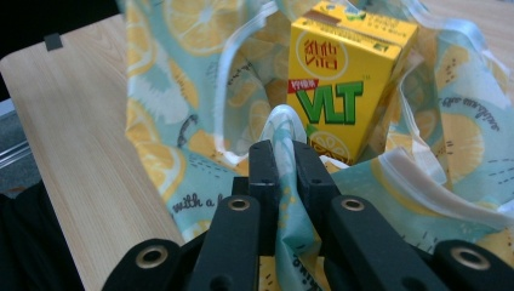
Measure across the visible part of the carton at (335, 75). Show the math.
Real size ≈ 6.4 cm
Endpoints: (288, 58), (386, 95)
Size in the image = √((386 − 288)² + (95 − 58)²) = 105 px
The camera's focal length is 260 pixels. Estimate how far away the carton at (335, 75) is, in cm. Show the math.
Distance from the camera = focal length × real size / size in the image = 260 × 6.4 / 105 = 15.8 cm
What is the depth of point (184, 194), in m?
0.181
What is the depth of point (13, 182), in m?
1.158
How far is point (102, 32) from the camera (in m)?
0.404
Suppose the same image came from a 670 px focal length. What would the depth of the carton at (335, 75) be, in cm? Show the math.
Distance from the camera = focal length × real size / size in the image = 670 × 6.4 / 105 = 40.8 cm
